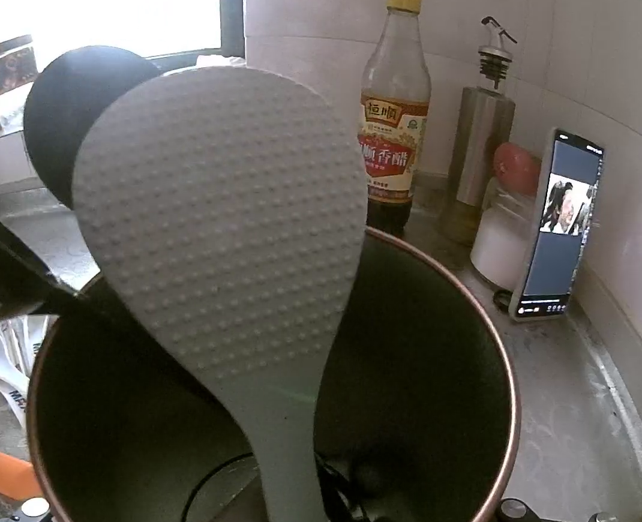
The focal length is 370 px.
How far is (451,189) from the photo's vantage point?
0.380m

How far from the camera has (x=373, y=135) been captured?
1.079ft

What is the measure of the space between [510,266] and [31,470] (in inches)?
15.14

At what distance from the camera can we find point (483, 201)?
1.096ft

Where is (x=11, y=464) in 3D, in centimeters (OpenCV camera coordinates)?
(-16.7, 10.4, 12.5)

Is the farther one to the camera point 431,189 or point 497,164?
point 431,189

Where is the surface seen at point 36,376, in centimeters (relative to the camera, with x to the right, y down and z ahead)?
(-6.7, 2.5, 6.5)

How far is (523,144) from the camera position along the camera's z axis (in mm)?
386

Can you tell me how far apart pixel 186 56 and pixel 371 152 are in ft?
0.952

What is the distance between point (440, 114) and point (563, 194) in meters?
0.176

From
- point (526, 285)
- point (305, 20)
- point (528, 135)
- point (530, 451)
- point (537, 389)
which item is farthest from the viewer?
point (528, 135)

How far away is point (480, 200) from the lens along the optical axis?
0.359 m

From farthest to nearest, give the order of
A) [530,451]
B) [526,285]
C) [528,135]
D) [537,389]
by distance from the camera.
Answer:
1. [528,135]
2. [526,285]
3. [537,389]
4. [530,451]

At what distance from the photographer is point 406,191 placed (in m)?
0.357

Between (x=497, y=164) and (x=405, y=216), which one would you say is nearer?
(x=497, y=164)

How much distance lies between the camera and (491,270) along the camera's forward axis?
1.059ft

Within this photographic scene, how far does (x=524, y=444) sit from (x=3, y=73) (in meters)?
0.655

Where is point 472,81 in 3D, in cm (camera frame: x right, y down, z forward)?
(16.9, -20.1, 34.9)

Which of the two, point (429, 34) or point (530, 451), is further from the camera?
point (429, 34)

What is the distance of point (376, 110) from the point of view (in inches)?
12.43

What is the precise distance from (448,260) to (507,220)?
80mm

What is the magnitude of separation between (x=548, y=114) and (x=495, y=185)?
0.562ft

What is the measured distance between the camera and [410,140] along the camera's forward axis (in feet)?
1.062
